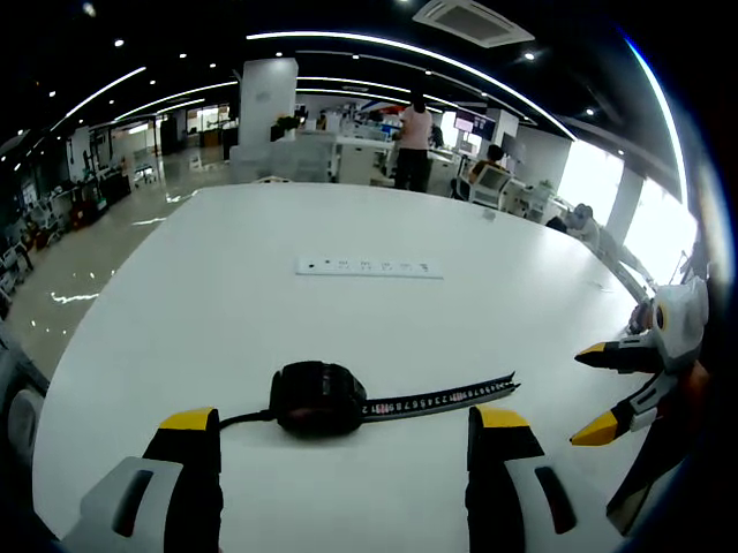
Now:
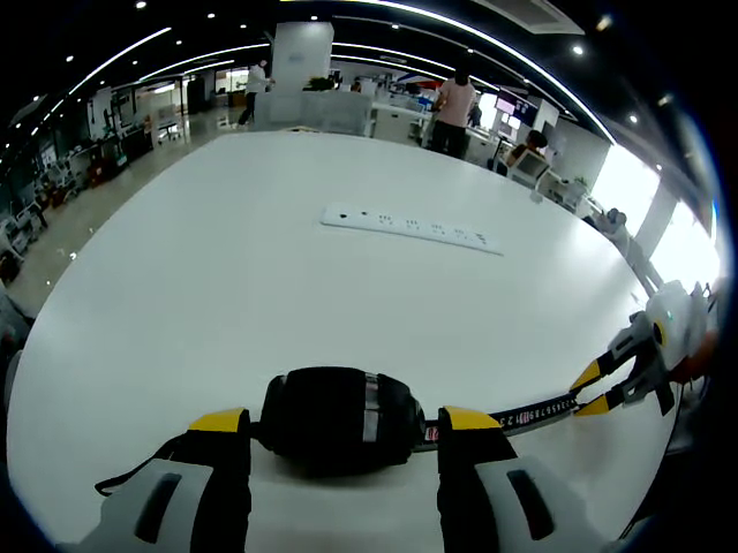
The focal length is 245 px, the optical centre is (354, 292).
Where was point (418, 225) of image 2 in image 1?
[372, 264]
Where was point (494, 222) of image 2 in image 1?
[441, 250]
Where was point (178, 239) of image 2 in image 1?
[187, 291]
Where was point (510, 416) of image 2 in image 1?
[443, 396]
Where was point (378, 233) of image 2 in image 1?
[340, 276]
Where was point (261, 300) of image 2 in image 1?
[260, 333]
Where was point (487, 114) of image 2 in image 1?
[448, 133]
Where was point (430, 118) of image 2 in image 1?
[393, 147]
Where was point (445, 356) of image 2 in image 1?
[392, 359]
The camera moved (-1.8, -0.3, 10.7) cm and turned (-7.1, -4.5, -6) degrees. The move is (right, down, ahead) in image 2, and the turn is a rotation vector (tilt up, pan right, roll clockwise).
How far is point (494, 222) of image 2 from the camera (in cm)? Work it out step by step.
In image 1: (441, 250)
Lens distortion: too large to triangulate
Depth by eye ≈ 43.5 cm
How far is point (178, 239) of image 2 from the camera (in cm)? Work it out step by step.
In image 1: (187, 291)
Lens distortion: too large to triangulate
Depth by eye ≈ 26.6 cm
